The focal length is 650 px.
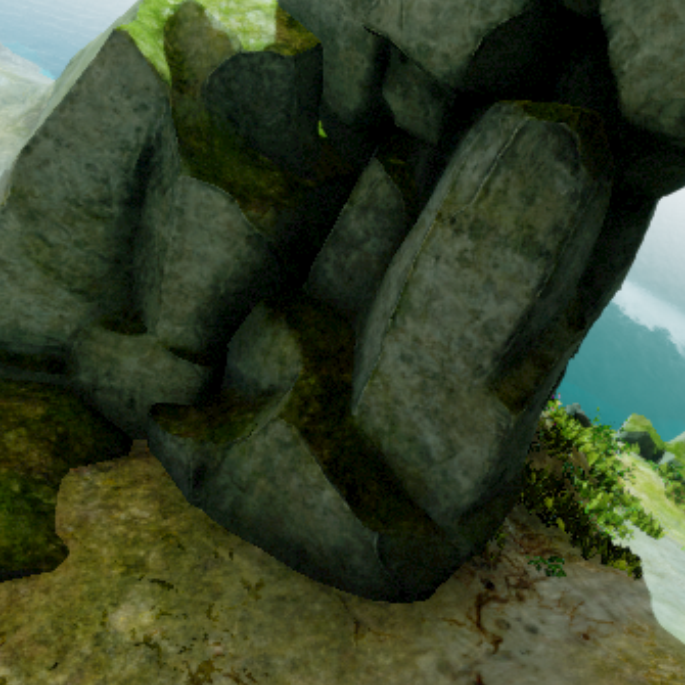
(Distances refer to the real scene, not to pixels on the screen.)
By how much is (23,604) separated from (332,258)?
5.91m

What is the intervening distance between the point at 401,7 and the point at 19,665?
344 inches

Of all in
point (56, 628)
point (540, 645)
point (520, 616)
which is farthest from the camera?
point (520, 616)

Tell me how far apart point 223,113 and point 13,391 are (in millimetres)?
5075

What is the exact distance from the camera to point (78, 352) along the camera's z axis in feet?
35.8

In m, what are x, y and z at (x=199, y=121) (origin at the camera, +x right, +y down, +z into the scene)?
(-1.98, -3.21, 9.83)

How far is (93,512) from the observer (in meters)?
9.34

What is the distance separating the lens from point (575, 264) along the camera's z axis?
327 inches

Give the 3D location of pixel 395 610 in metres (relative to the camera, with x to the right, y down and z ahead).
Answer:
(0.81, 3.68, 9.19)

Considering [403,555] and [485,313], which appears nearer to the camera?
[485,313]

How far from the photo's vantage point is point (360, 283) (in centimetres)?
1041

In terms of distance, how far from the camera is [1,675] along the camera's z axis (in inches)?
293

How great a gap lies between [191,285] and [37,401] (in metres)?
2.72

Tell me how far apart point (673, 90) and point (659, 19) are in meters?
0.76

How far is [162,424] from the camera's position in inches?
408

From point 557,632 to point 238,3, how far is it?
34.4ft

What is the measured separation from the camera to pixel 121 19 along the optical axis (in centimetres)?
1001

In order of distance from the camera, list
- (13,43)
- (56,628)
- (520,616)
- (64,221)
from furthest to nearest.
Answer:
(13,43) → (64,221) → (520,616) → (56,628)

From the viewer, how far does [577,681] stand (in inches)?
312

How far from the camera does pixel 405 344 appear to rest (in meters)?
8.94

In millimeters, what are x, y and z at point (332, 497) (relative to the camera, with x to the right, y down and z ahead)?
(-55, 2061, 8988)

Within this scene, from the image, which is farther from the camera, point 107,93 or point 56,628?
point 107,93

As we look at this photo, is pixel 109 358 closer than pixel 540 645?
No
